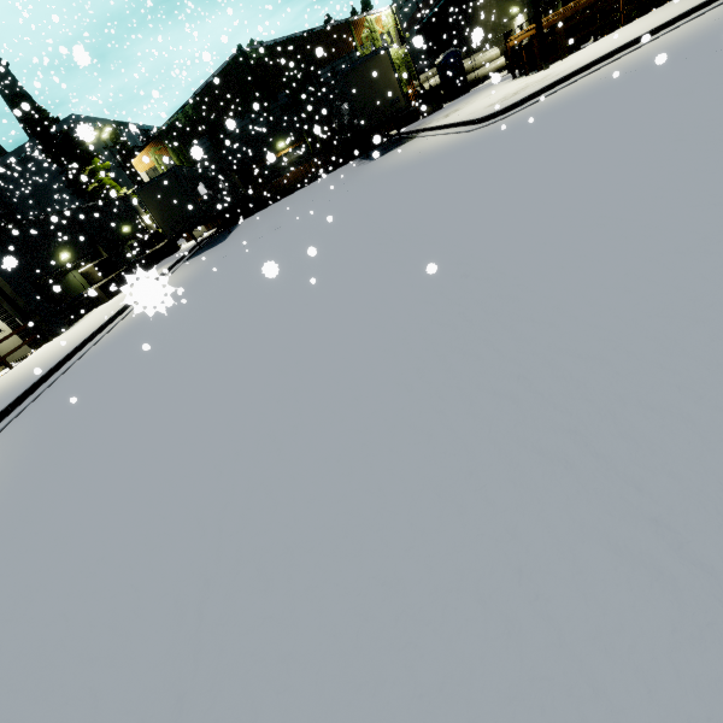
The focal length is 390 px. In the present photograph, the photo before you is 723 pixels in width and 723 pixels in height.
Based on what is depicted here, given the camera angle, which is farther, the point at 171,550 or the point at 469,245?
the point at 469,245

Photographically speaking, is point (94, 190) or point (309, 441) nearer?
point (309, 441)

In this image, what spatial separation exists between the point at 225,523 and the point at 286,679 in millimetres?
1314

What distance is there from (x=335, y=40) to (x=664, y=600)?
1521 inches

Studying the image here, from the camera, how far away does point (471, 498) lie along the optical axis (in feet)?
7.44

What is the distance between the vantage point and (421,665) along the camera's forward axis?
1.72m

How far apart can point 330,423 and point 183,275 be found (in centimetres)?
1641

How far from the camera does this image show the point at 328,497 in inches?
109

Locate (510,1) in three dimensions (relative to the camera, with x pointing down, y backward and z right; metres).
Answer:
(-25.56, -27.51, 10.54)

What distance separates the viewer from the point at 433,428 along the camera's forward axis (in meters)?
2.86

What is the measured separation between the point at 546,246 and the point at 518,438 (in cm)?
279

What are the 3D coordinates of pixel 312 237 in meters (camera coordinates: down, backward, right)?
(-3.48, -10.80, -1.38)

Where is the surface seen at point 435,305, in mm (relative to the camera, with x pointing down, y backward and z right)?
(-634, -4371, 832)

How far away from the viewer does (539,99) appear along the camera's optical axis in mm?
12393

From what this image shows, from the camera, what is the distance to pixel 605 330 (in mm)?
2894

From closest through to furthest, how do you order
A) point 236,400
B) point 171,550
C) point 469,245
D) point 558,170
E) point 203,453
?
point 171,550, point 203,453, point 236,400, point 469,245, point 558,170

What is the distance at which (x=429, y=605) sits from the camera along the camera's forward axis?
190cm

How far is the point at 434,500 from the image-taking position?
2364 mm

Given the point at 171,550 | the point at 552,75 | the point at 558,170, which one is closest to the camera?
the point at 171,550

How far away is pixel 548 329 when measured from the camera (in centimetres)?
319

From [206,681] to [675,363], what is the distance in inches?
128

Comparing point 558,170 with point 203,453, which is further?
point 558,170

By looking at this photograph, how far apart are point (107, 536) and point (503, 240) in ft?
17.8
